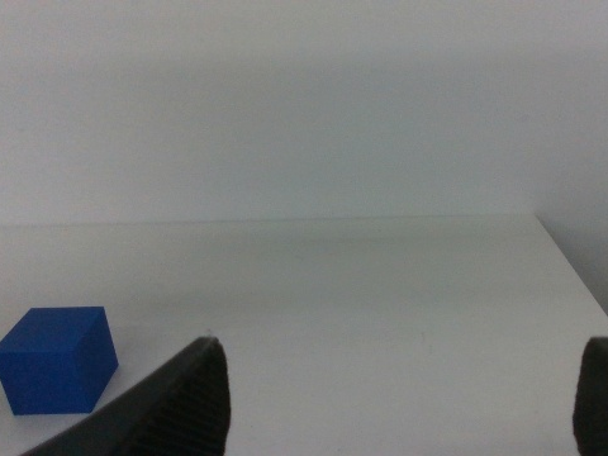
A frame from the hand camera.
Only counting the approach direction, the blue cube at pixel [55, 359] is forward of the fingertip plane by 0.201 metres.
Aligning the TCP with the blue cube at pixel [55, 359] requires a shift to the left.
